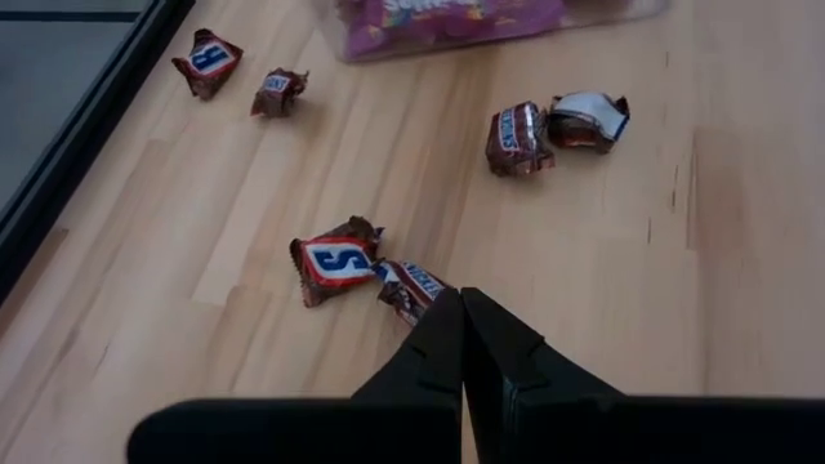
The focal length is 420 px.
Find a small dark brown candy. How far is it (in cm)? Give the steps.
Position in the image: (285, 84)
Edge pixels: (276, 116), (283, 70)
Size in pixels = √((283 - 276)² + (116 - 70)²) = 47 px
True size ≈ 2.9 cm
Distance = focal length × true size / size in pixels = 420 × 2.9 / 47 = 25.9 cm
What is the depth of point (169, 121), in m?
0.30
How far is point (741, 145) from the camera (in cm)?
21.0
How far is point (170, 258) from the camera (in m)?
0.25
